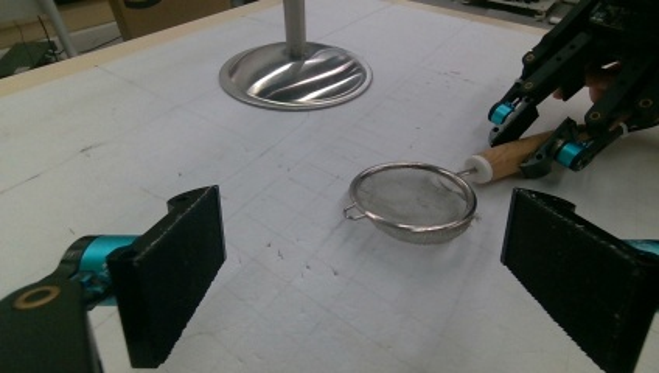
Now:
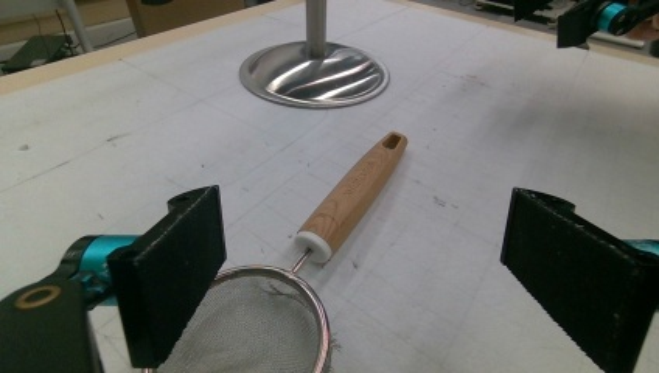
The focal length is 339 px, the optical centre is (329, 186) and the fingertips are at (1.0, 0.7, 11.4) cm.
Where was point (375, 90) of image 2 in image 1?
[357, 90]
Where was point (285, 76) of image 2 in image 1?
[266, 79]
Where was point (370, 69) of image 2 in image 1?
[353, 68]
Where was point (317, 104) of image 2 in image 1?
[298, 106]
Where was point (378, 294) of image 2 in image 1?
[359, 302]
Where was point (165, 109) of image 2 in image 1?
[142, 116]
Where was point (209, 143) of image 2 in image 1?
[186, 150]
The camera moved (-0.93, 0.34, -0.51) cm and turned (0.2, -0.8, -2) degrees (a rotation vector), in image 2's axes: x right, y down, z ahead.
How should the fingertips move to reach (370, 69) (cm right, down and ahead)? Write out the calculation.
Match in image 1: (353, 68)
Lens distortion: small
Without the rotation = (353, 68) rotated by (-0.2, 0.8, 2) degrees = (362, 70)
Disparity in x = 362 − 370 = -8 px, too small to triangulate
Estimated depth ≈ 34.2 cm
Right of the camera = (x − centre x) × depth ÷ focal length = (370 − 329) × 34.2 ÷ 339 = 4.1 cm
Down from the camera = (y − centre y) × depth ÷ focal length = (69 − 186) × 34.2 ÷ 339 = -11.8 cm
Offset = (right, down, depth) − fingertips = (4.1, -11.8, 34.2) − (1.0, 0.7, 11.4) = (3.1, -12.5, 22.8) cm
Would the fingertips close on that exact spot? no
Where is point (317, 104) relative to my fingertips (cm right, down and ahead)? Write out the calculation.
Match in image 1: (298, 106)
Lens distortion: small
Without the rotation = (298, 106) rotated by (-0.2, 0.8, 2) degrees = (306, 106)
Disparity in x = 306 − 317 = -11 px
Pixels from centre = 306 − 329 = -23 px
Depth = (focal length × move right − pixels from centre × move ahead) ÷ disparity = (339 × (-0.93) − (-23) × (-0.51)) ÷ (-11) = (-315.27 − 11.73) ÷ (-11) = -327 ÷ (-11) = 29.7 cm
Right of the camera = (x − centre x) × depth ÷ focal length = (317 − 329) × 29.7 ÷ 339 = -1.1 cm
Down from the camera = (y − centre y) × depth ÷ focal length = (104 − 186) × 29.7 ÷ 339 = -7.2 cm
Offset = (right, down, depth) − fingertips = (-1.1, -7.2, 29.7) − (1.0, 0.7, 11.4) = (-2.1, -7.9, 18.3) cm
Would the fingertips close on that exact spot? no
